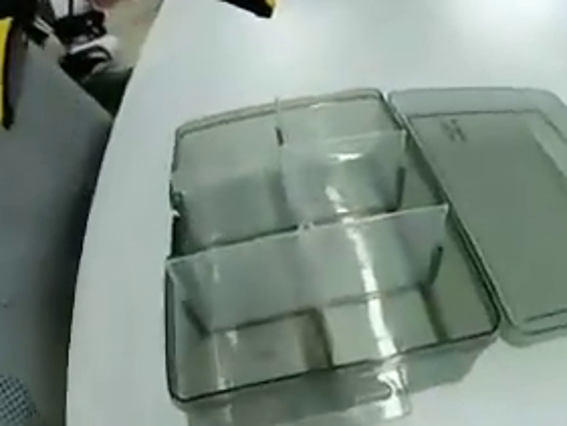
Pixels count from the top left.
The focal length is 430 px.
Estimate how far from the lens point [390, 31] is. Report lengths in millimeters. 414
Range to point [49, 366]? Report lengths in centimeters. 22.0
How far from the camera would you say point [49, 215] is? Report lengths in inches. 11.4
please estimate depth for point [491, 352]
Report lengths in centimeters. 16.5
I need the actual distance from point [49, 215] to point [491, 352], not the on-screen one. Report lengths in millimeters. 303
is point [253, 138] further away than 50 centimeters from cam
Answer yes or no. no
